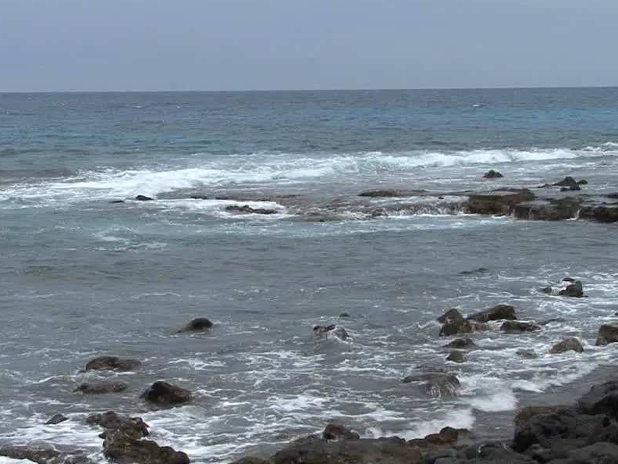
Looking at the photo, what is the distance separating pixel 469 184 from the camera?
3816 cm

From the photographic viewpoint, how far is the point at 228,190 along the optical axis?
3754 cm

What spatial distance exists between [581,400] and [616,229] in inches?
643

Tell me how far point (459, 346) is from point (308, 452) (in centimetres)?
482

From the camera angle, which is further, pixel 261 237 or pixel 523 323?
pixel 261 237

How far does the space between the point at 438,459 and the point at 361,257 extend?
42.5ft

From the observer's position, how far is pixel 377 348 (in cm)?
1550

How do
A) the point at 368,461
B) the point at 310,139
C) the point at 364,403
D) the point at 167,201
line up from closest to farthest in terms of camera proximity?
1. the point at 368,461
2. the point at 364,403
3. the point at 167,201
4. the point at 310,139

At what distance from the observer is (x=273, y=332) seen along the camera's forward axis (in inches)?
652

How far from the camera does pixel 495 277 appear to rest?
20.7m

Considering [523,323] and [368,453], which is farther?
[523,323]

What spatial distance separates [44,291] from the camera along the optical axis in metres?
20.0

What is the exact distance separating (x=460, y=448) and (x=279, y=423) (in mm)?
2270

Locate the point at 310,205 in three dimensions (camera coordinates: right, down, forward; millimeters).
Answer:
(59, -763, 31618)

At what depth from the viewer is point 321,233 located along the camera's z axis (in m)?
26.6

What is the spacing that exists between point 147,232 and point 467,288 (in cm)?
1038

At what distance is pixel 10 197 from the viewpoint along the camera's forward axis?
1407 inches

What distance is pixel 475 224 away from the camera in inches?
1108

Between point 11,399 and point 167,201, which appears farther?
point 167,201

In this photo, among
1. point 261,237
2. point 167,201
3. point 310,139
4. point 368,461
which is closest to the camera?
point 368,461

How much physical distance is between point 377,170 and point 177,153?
45.8ft

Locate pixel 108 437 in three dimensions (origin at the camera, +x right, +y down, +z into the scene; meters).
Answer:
(-2.12, 2.18, 11.57)

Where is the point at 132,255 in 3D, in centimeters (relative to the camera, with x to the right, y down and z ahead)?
(-385, 50, 2380)
